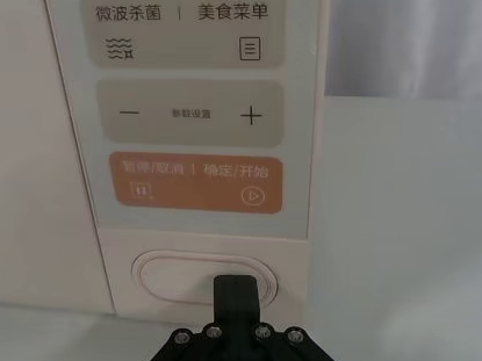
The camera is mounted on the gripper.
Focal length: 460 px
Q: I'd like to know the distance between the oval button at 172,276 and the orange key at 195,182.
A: ~5cm.
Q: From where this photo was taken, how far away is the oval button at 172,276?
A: ~18cm.
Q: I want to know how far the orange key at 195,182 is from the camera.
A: ~15cm.
